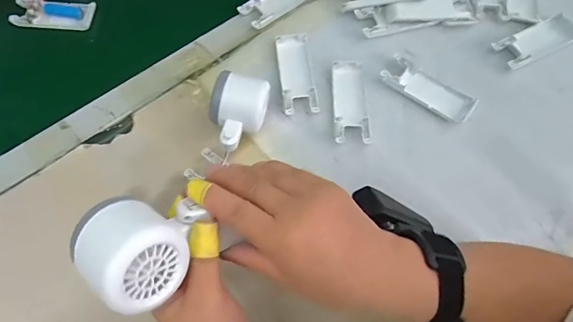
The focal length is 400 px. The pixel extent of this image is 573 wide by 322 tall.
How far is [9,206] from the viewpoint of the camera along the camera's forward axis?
396 mm

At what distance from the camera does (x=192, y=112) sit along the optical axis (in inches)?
18.18

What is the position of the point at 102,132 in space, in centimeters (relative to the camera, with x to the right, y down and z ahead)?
(-21.1, -3.3, 44.2)

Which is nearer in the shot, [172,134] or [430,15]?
[172,134]

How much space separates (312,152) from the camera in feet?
1.485

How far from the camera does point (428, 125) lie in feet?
1.533

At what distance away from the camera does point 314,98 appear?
46.4 cm

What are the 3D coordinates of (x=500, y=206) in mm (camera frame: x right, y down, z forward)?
(217, 46, 441)

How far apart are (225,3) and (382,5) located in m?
0.224

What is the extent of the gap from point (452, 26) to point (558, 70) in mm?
121

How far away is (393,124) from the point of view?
0.459 meters

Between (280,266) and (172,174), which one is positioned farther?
(172,174)

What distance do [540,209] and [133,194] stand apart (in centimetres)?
42.1

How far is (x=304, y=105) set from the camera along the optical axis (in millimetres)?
467

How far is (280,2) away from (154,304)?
1.314ft

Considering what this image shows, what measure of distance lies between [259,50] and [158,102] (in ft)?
0.443

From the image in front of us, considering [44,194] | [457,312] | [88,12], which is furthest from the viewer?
[88,12]

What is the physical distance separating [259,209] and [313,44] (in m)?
0.284

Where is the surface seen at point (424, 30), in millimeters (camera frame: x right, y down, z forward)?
(167, -161, 515)

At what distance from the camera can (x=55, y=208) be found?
0.401m

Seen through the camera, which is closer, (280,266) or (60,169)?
(280,266)

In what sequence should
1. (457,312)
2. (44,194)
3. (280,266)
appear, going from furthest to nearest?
(44,194) > (457,312) > (280,266)

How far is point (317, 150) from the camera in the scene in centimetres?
45.3
